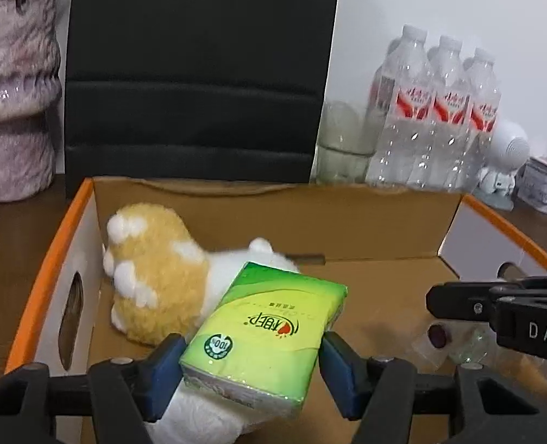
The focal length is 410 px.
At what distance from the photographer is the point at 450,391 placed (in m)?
0.090

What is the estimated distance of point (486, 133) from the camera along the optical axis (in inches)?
20.74

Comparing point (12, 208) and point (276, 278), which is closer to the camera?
point (276, 278)

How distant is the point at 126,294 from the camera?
203 millimetres

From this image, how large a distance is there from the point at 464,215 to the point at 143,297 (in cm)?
29.5

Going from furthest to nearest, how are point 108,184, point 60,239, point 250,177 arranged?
point 250,177 → point 108,184 → point 60,239

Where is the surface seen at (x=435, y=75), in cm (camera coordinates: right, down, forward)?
(21.8, -19.9, 49.1)

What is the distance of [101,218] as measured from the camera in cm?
28.1

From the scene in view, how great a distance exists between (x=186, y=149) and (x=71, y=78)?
5.31 inches

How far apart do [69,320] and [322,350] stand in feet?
0.439

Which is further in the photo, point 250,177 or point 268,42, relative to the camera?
point 250,177

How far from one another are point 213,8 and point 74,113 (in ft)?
0.543

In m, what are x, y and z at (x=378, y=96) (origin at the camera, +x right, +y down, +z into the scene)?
(0.140, -0.167, 0.510)

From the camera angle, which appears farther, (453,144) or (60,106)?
(453,144)

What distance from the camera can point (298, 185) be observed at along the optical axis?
31.3 centimetres

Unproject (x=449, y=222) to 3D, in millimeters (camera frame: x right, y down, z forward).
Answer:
(170, -1, 368)

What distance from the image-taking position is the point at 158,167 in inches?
15.42

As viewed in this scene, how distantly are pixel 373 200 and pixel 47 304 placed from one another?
261mm

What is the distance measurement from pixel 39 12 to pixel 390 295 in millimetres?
418

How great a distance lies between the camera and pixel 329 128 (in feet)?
1.654

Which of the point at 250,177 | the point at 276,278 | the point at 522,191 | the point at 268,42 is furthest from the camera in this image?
the point at 522,191

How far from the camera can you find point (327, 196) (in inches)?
12.70

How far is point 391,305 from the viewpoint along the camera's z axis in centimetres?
30.5
